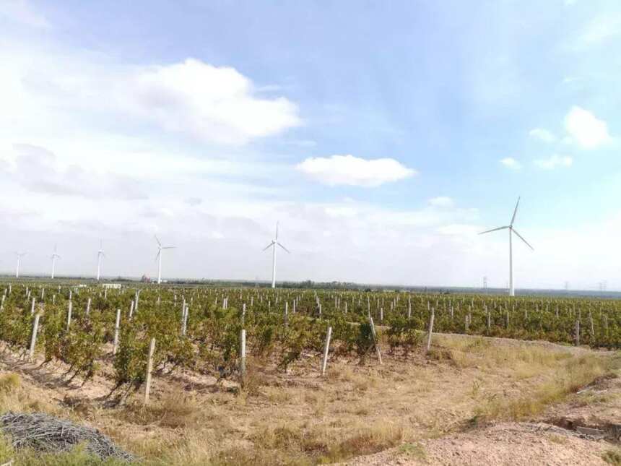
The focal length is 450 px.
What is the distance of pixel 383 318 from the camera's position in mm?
33344

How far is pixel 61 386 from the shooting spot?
1176cm

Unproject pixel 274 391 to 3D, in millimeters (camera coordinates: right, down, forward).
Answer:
(-971, 4314, 12273)

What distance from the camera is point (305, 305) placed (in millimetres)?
39500

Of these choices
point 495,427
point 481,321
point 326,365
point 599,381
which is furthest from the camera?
point 481,321

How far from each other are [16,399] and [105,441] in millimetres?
4014

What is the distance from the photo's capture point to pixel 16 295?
32.1m

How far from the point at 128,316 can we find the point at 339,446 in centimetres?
1905

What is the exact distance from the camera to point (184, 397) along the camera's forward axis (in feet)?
36.8

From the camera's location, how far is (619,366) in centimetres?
1500

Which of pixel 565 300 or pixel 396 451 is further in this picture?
pixel 565 300

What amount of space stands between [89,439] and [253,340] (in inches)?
379

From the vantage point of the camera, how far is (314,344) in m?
16.6

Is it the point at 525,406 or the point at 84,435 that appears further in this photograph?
the point at 525,406

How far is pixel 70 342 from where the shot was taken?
12594mm

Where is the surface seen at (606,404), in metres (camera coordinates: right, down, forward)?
(6.40, 3.71, 9.76)

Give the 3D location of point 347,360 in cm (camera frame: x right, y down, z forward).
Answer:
(141, 486, 1717)

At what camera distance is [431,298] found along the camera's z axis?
4738cm

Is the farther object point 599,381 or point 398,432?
point 599,381

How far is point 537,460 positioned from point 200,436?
570 centimetres

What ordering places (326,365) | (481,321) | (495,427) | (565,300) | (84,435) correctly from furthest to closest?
(565,300)
(481,321)
(326,365)
(495,427)
(84,435)

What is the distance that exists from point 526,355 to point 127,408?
1538 centimetres

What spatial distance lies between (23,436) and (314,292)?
53658 mm
